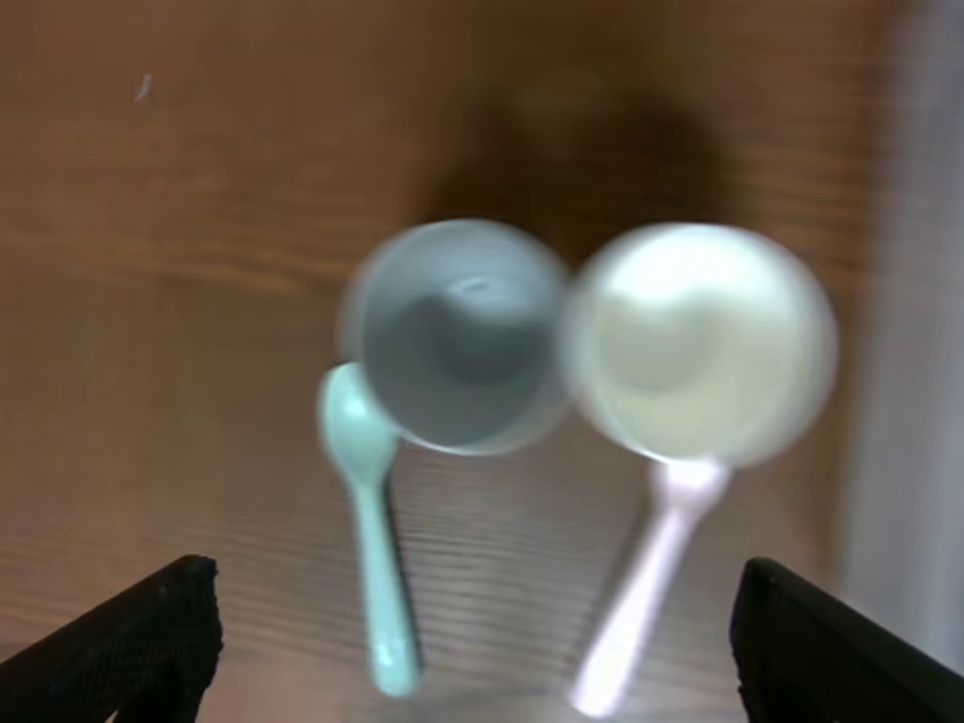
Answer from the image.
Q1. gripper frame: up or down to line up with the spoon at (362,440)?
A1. down

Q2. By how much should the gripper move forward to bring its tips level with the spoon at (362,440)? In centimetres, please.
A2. 17.9 centimeters

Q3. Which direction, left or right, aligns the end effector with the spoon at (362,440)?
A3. left

